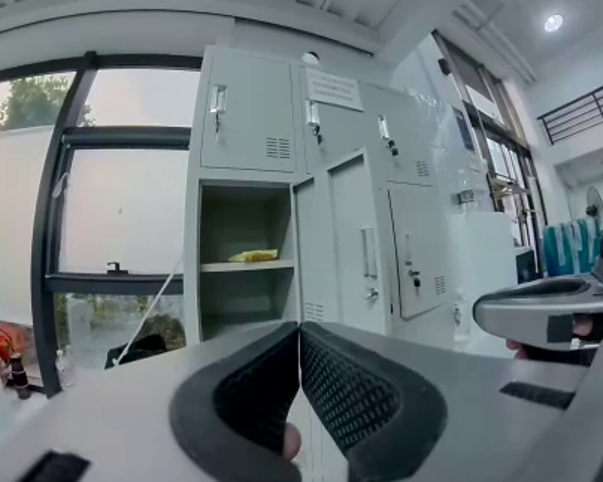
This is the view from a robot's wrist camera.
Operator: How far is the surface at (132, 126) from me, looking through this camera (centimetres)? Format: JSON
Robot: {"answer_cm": 101.8}
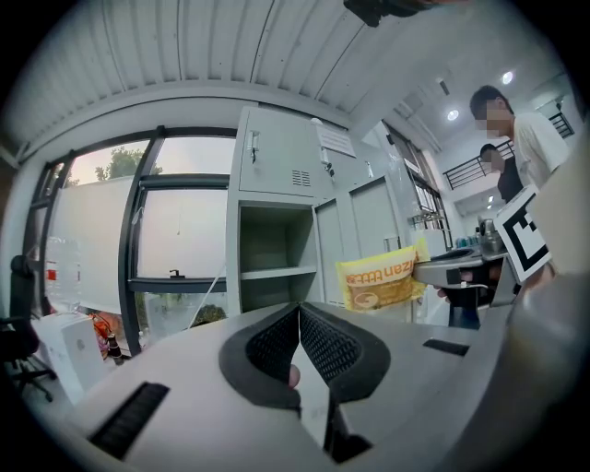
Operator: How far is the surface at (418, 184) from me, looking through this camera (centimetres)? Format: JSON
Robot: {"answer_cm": 277.3}
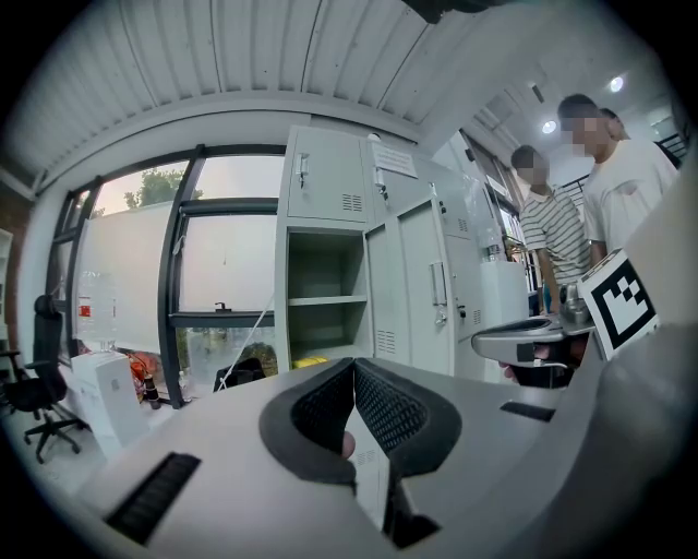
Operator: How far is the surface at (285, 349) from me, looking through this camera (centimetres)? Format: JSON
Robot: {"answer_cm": 39.9}
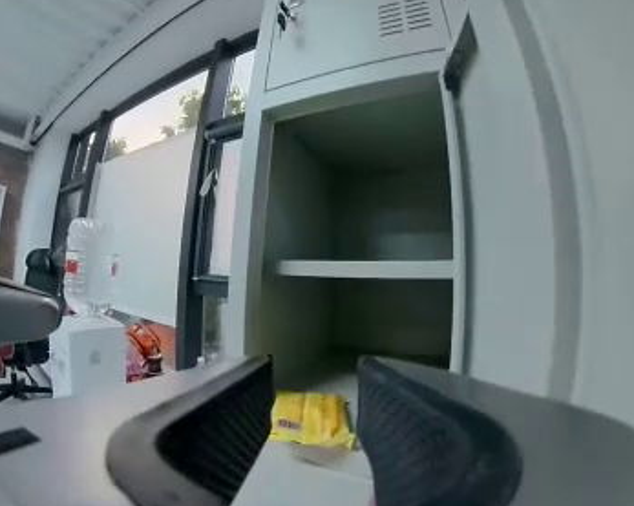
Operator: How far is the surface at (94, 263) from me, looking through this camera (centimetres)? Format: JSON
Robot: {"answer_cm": 105.8}
